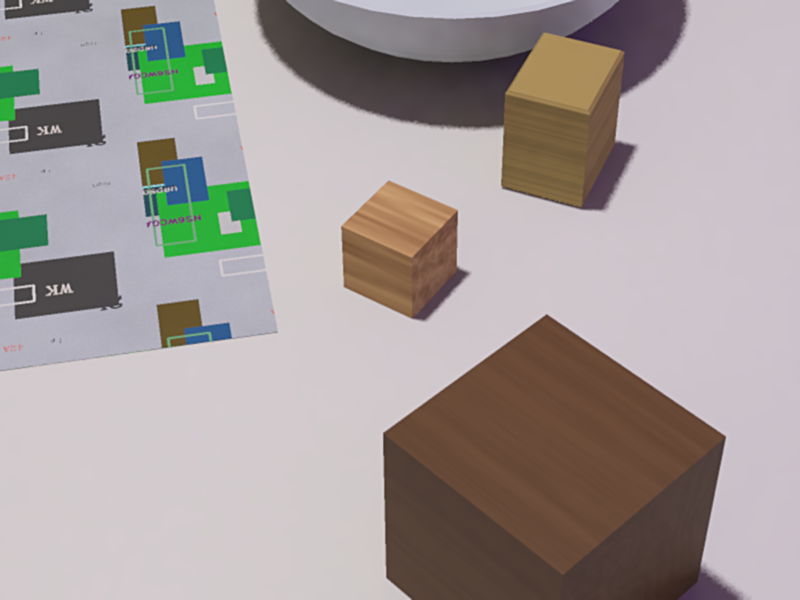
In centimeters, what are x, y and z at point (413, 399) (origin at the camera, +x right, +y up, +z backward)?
(0.4, -2.9, -47.8)

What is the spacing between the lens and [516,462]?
1.266 feet

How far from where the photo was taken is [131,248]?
0.525 m

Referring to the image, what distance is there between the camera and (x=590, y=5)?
552 millimetres

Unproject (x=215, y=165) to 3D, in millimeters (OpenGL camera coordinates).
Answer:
(-62, 45, -554)

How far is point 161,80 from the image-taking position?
588mm

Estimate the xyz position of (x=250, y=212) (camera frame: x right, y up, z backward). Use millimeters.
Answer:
(-49, 28, -537)

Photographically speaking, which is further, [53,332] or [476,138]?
[476,138]

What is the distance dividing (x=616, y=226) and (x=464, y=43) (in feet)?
0.263

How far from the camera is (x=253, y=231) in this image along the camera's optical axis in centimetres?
53.0

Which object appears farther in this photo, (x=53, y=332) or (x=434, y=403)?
(x=53, y=332)

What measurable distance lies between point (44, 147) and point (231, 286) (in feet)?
0.318

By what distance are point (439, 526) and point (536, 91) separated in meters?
0.173

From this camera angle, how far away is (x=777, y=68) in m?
0.591

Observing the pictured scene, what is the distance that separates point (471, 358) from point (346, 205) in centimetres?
7.9

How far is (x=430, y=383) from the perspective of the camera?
0.482 meters

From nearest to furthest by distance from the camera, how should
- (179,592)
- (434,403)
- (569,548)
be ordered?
(569,548)
(434,403)
(179,592)

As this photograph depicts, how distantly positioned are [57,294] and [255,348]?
0.067 metres

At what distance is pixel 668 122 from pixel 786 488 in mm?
162

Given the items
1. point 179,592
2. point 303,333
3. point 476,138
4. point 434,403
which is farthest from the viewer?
point 476,138

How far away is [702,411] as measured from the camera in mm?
474

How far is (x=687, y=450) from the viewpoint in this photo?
1.274 ft
